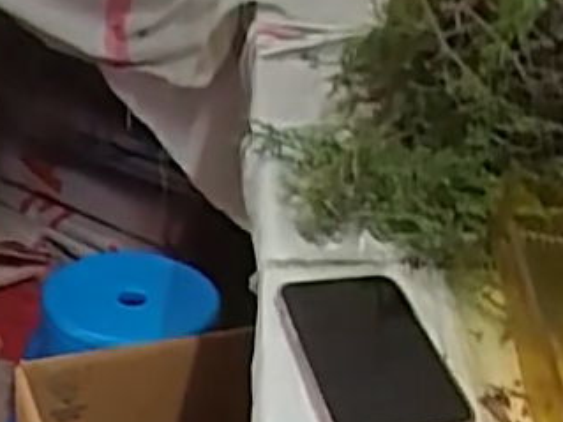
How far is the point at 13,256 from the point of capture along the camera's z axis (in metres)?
1.656

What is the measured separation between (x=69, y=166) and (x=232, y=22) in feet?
1.891

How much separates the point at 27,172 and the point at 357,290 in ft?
3.910

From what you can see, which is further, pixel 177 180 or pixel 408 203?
pixel 177 180

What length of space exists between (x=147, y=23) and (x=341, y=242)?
0.780 meters

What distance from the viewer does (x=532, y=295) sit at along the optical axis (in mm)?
643

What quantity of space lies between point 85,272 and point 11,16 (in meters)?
0.362

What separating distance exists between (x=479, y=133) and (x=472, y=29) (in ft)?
0.258

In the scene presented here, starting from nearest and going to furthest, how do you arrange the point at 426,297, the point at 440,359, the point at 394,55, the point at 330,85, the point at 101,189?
the point at 440,359 < the point at 426,297 < the point at 394,55 < the point at 330,85 < the point at 101,189

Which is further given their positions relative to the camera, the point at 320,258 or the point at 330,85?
the point at 330,85

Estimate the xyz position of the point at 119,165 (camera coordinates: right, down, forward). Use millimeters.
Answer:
(-304, -87, 1830)

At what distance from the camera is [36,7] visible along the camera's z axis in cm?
128.7

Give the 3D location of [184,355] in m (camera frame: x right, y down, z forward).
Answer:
(-0.083, 0.124, 0.836)

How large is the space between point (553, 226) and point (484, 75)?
0.395 ft

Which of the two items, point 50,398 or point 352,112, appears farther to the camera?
point 352,112

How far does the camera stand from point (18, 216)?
174.5 centimetres

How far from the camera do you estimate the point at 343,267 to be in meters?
0.696

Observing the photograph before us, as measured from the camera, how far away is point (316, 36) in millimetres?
1138

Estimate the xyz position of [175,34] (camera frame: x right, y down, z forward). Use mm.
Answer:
(-149, -248, 1388)

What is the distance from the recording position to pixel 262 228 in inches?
29.12

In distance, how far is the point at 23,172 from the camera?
5.701ft

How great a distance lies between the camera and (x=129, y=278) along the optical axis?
133.0cm

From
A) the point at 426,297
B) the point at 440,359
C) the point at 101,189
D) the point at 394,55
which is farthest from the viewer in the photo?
the point at 101,189
